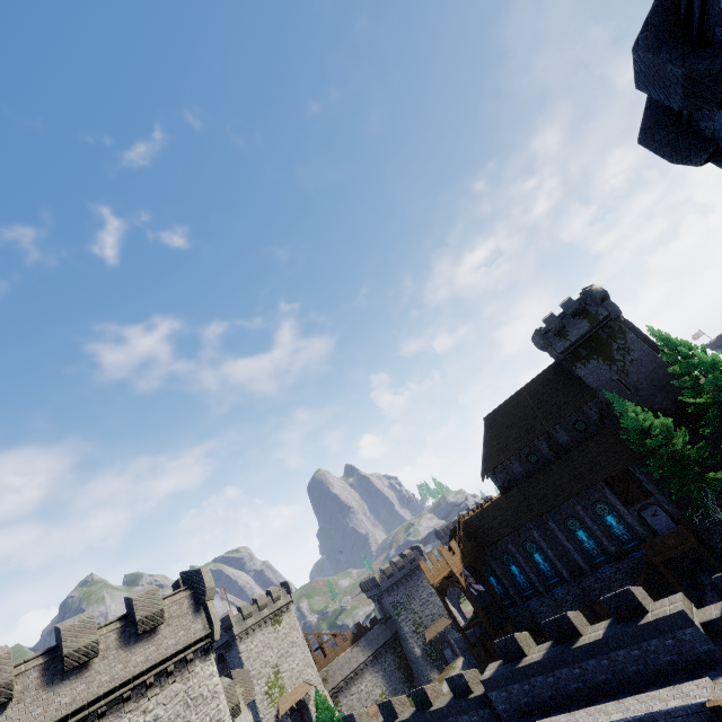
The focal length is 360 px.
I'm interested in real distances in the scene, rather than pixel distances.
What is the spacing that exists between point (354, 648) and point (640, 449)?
2115 inches

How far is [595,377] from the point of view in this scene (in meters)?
35.8

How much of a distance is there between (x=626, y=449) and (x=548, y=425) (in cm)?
728

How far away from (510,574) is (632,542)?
1203 centimetres

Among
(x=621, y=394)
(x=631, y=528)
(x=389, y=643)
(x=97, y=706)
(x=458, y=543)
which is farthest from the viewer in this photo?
(x=389, y=643)

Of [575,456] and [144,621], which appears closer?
[144,621]

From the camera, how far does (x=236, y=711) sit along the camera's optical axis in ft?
73.2

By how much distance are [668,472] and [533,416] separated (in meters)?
14.1

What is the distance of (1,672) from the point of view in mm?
15141

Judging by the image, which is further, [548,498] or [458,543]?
[458,543]

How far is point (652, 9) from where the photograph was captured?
708 centimetres

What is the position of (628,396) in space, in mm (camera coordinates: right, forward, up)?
(25304, 34094, -3356)

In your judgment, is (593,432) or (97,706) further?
(593,432)

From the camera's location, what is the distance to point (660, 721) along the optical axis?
10711 mm

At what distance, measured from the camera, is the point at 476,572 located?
39.8 metres

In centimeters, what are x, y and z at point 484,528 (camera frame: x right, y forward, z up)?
(1361, 3978, -1846)

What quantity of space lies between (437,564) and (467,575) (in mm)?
3236

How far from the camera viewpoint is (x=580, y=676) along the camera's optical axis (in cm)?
1509

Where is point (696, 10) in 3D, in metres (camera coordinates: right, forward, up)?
(5.69, 6.12, 5.94)

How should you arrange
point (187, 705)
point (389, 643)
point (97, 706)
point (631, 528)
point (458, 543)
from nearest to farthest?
point (97, 706) < point (187, 705) < point (631, 528) < point (458, 543) < point (389, 643)

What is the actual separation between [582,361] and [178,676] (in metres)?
40.1

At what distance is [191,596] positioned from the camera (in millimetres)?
21406

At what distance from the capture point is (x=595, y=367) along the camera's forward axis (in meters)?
35.9
